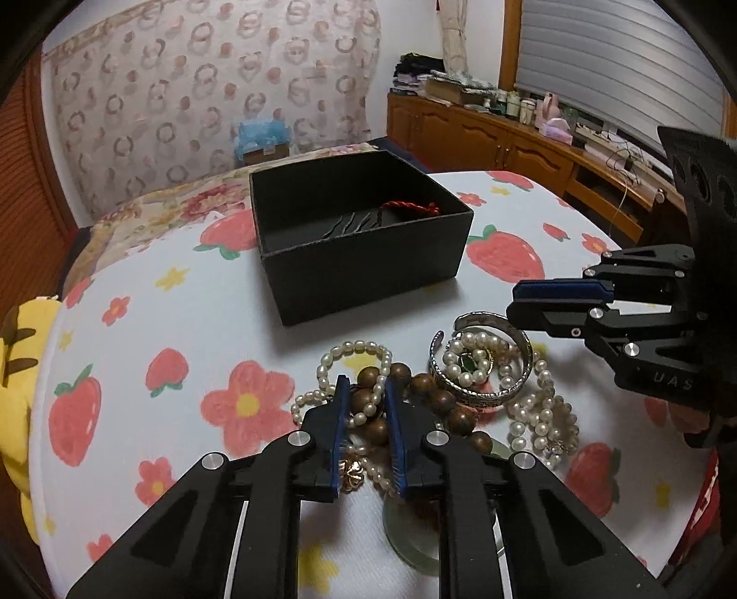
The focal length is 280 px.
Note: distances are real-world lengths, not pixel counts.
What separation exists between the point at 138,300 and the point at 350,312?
186 mm

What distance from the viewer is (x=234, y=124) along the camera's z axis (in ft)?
4.677

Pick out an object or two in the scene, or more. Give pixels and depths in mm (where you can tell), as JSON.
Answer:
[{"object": "wooden sideboard", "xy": [506, 143], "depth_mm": 1119}, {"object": "wooden bead bracelet", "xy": [441, 401]}, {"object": "pearl strand", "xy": [543, 414]}, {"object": "strawberry tablecloth", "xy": [184, 323], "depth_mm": 171}, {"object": "open black box", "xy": [368, 271], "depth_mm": 162}, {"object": "yellow plush toy", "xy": [19, 368]}]

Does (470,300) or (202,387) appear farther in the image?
(470,300)

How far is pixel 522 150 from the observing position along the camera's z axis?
41.79 inches

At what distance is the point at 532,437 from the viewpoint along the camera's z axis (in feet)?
0.405

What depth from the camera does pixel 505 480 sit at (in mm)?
62

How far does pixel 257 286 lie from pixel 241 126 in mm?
1936

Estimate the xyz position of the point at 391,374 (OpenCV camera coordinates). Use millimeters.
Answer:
(11, 29, 131)

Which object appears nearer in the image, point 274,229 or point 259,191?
point 259,191

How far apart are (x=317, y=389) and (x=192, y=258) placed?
0.177 meters

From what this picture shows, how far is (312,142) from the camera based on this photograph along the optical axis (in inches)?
68.96

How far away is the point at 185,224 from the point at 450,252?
97.3 centimetres

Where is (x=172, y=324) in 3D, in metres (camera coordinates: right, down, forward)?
(-0.141, 0.008, 0.170)

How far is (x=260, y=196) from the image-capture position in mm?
212

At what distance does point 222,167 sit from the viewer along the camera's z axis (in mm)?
1592

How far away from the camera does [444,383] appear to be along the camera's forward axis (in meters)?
0.135

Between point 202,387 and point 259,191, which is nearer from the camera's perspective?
point 202,387
